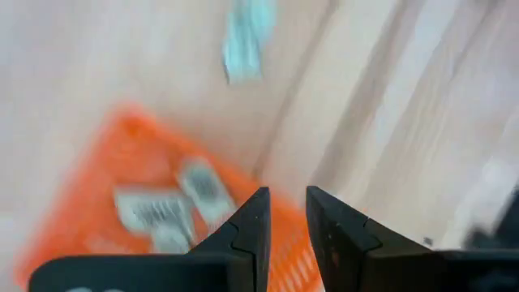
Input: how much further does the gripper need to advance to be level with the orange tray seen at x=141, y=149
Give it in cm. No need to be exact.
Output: Something like 8 cm.
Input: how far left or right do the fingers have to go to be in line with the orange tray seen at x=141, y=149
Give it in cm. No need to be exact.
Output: Best guess: 10 cm left.
